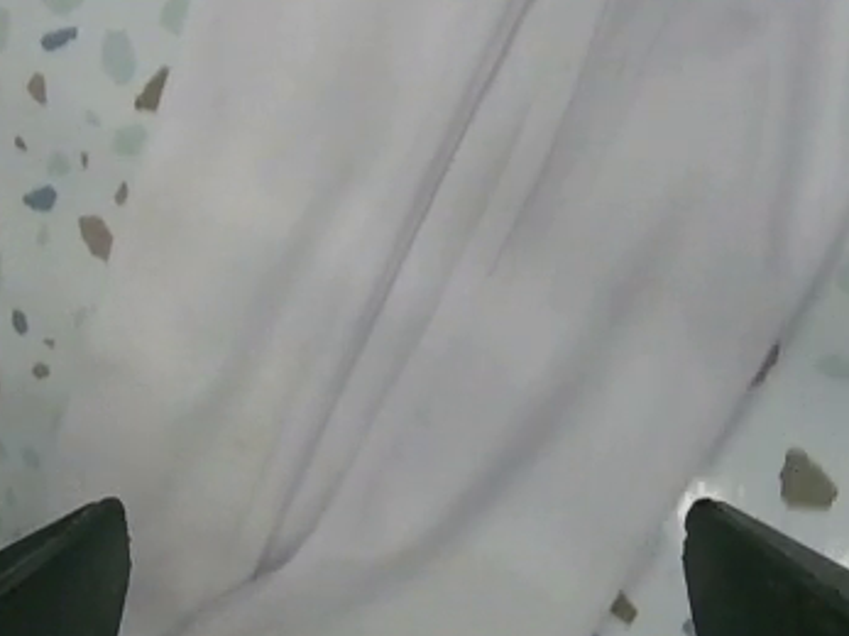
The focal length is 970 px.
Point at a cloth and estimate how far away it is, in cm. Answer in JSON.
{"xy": [537, 81], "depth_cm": 28.8}
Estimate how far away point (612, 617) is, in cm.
31.2
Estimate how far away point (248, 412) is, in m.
0.345
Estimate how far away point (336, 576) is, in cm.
34.5
